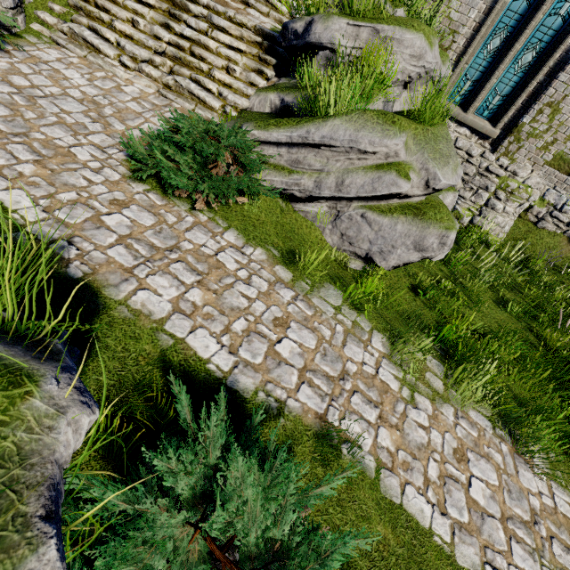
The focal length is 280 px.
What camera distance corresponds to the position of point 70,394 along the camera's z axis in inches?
43.3

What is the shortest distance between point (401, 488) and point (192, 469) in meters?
2.33

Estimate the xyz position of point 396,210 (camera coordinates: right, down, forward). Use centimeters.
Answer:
(209, -139, 532)

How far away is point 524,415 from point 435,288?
266cm

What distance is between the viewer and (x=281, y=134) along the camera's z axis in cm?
489

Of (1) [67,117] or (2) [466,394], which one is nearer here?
(2) [466,394]

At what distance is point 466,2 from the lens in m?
8.02

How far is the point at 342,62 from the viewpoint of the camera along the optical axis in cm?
564

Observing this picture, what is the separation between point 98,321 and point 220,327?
47.7 inches

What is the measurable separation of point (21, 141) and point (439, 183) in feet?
21.3

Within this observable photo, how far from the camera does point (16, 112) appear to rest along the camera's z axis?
4297 mm

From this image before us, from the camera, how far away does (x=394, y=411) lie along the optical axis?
141 inches

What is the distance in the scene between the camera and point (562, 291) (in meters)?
8.57

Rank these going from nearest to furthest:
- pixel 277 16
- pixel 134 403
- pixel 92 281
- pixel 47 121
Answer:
pixel 134 403
pixel 92 281
pixel 47 121
pixel 277 16

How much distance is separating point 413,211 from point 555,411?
3905 mm

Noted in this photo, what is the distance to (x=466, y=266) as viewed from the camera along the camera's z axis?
7758mm

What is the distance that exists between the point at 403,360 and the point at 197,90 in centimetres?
663

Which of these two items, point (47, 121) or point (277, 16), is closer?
point (47, 121)

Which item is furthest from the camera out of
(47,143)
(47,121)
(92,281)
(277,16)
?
(277,16)

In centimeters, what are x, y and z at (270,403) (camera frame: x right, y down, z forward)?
(-15, 124, 298)

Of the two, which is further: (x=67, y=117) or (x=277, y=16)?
(x=277, y=16)

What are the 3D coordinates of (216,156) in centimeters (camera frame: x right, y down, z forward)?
(-108, -204, 452)

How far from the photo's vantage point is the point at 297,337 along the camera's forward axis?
12.2ft
